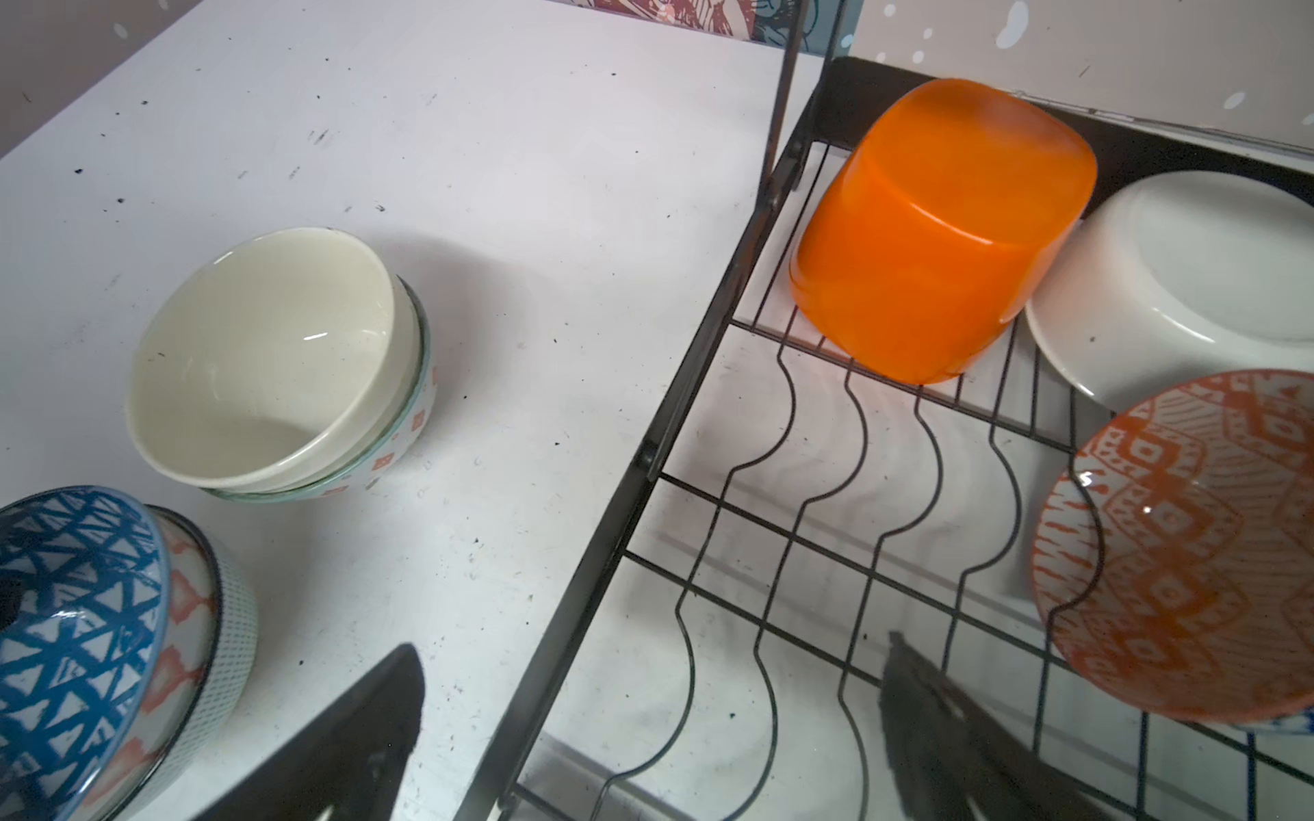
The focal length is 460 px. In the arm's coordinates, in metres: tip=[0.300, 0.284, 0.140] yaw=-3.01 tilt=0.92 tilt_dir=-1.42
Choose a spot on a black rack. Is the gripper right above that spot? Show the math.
Black rack: at (859, 87)
Going straight down, the gripper lands at: (659, 654)
Offset right in the image ≈ 0.130 m
Offset up in the image ≈ 0.293 m
Image right, in the arm's axes = (cos(yaw), sin(yaw)) = (cos(-3.01), sin(-3.01)) = (-0.991, -0.131)
Image up, in the arm's axes = (-sin(yaw), cos(yaw)) = (0.131, -0.991)
Move = offset right × image right + offset up × image up = 0.130 × (-0.991, -0.131) + 0.293 × (0.131, -0.991) = (-0.090, -0.307) m
Goal = tip + move = (0.300, 0.284) + (-0.090, -0.307) = (0.210, -0.023) m
Distance to move = √((-0.090)² + (-0.307)²) = 0.320 m
Lined up (within 0.02 m)? 0.320 ≥ 0.02, so no
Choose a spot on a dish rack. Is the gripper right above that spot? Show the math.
Dish rack: at (828, 500)
Going straight down, the gripper lands at: (659, 654)
Offset right in the image ≈ 0.085 m
Offset up in the image ≈ 0.063 m
Image right, in the arm's axes = (cos(yaw), sin(yaw)) = (cos(-3.01), sin(-3.01)) = (-0.991, -0.131)
Image up, in the arm's axes = (-sin(yaw), cos(yaw)) = (0.131, -0.991)
Move = offset right × image right + offset up × image up = 0.085 × (-0.991, -0.131) + 0.063 × (0.131, -0.991) = (-0.076, -0.074) m
Goal = tip + move = (0.300, 0.284) + (-0.076, -0.074) = (0.224, 0.210) m
Distance to move = √((-0.076)² + (-0.074)²) = 0.106 m
Lined up (within 0.02 m)? 0.106 ≥ 0.02, so no
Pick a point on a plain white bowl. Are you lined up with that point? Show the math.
Plain white bowl: at (276, 360)
Going straight down, the gripper lands at: (659, 654)
Offset right in the image ≈ -0.197 m
Offset up in the image ≈ 0.130 m
Image right, in the arm's axes = (cos(yaw), sin(yaw)) = (cos(-3.01), sin(-3.01)) = (-0.991, -0.131)
Image up, in the arm's axes = (-sin(yaw), cos(yaw)) = (0.131, -0.991)
Move = offset right × image right + offset up × image up = -0.197 × (-0.991, -0.131) + 0.130 × (0.131, -0.991) = (0.212, -0.103) m
Goal = tip + move = (0.300, 0.284) + (0.212, -0.103) = (0.512, 0.181) m
Distance to move = √(0.212² + (-0.103)²) = 0.236 m
Lined up (within 0.02 m)? 0.236 ≥ 0.02, so no
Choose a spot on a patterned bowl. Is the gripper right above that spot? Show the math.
Patterned bowl: at (1188, 631)
Going straight down, the gripper lands at: (659, 654)
Offset right in the image ≈ 0.209 m
Offset up in the image ≈ 0.006 m
Image right, in the arm's axes = (cos(yaw), sin(yaw)) = (cos(-3.01), sin(-3.01)) = (-0.991, -0.131)
Image up, in the arm's axes = (-sin(yaw), cos(yaw)) = (0.131, -0.991)
Move = offset right × image right + offset up × image up = 0.209 × (-0.991, -0.131) + 0.006 × (0.131, -0.991) = (-0.206, -0.033) m
Goal = tip + move = (0.300, 0.284) + (-0.206, -0.033) = (0.094, 0.251) m
Distance to move = √((-0.206)² + (-0.033)²) = 0.209 m
Lined up (within 0.02 m)? 0.209 ≥ 0.02, so no
